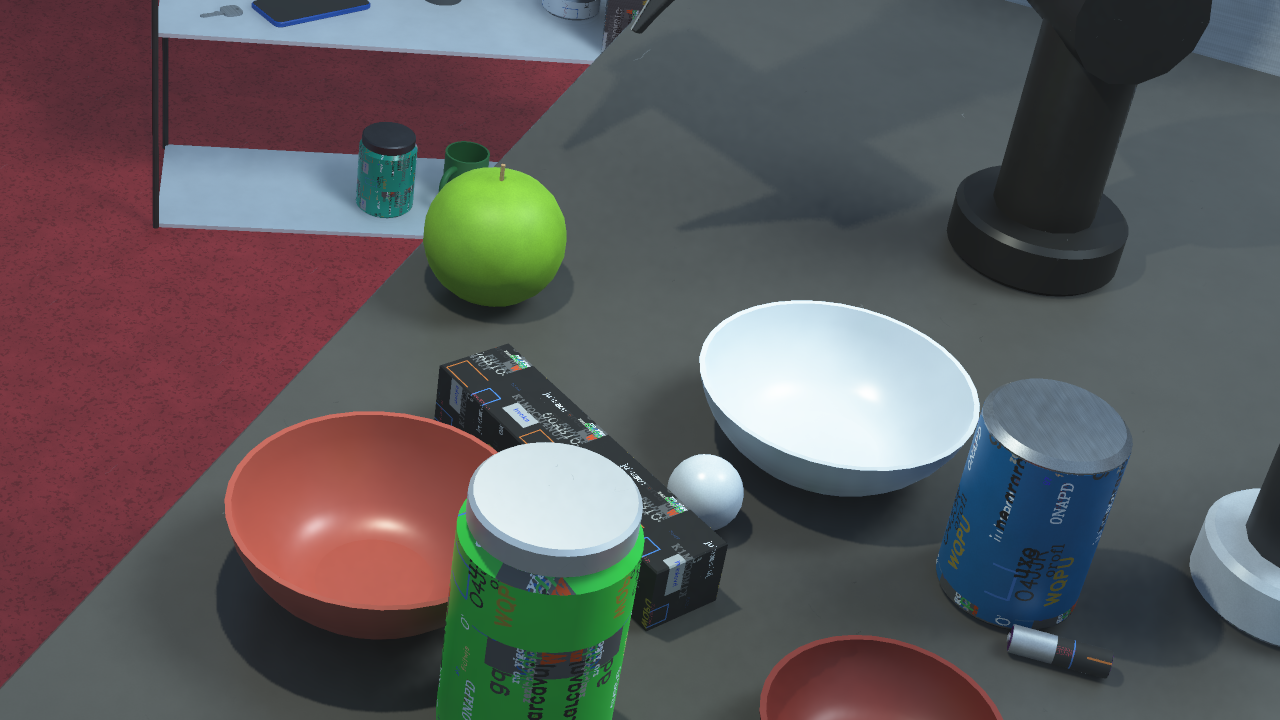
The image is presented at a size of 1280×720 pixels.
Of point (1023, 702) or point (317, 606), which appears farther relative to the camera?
point (1023, 702)

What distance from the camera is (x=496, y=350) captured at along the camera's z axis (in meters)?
1.050

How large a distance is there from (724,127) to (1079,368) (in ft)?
1.075

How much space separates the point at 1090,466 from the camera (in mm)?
922

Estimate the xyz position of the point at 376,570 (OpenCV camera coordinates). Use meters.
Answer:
(-0.128, 0.102, 0.948)

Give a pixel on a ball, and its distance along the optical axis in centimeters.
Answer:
(708,488), 98.7 centimeters

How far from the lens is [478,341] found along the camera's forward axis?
112.2 centimetres

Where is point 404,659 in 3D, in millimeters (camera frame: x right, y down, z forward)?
(-110, 140, 907)

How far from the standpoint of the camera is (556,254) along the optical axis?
112.7 cm

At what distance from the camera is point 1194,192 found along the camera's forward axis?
1.394m

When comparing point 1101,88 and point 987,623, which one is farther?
point 1101,88

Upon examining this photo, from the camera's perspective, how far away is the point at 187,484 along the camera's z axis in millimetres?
2368

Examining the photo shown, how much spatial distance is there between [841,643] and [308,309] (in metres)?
1.884

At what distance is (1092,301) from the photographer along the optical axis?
1253 millimetres

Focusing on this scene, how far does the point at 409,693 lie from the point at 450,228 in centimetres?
31.6

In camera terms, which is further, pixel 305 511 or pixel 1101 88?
pixel 1101 88

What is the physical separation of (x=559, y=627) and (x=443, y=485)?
0.196 m

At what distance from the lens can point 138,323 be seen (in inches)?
103.12

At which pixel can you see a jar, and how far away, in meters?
(541,587), 0.785 meters
